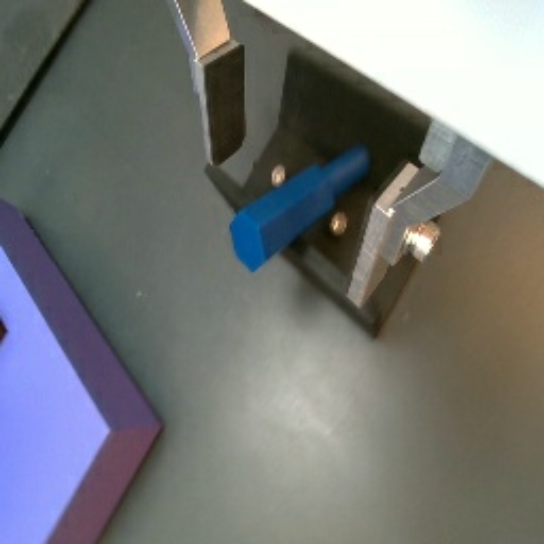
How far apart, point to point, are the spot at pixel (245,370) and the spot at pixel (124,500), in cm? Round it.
11 cm or so.

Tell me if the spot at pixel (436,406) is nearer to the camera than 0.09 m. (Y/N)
N

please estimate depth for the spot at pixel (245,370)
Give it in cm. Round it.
Around 22 cm.

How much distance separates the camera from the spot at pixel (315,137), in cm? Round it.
Approximately 23 cm.

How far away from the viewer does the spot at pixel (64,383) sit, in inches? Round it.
8 in or so.

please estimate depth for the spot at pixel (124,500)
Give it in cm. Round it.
Approximately 23 cm.

